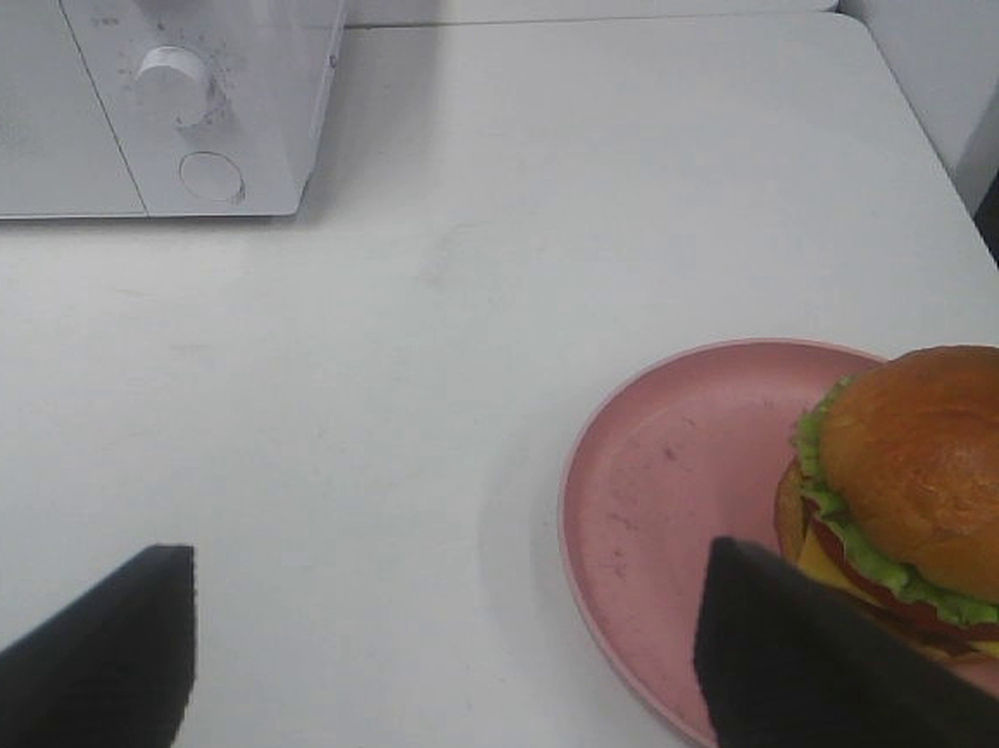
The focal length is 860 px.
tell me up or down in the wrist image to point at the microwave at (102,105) For the jaws to point directly at the microwave at (102,105), the camera frame direction is up.
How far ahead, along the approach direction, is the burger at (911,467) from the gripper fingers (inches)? Along where the gripper points, the separation between its tips and the burger at (911,467) is 5.3 inches.
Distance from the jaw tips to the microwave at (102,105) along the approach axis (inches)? The microwave at (102,105) lies ahead of the gripper tips, along the gripper axis, by 15.5 inches.
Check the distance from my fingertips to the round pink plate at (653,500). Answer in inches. The straight-line distance between the gripper tips and the round pink plate at (653,500) is 11.1 inches.
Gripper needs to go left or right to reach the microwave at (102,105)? Horizontally, the microwave at (102,105) is offset from the gripper to the left.
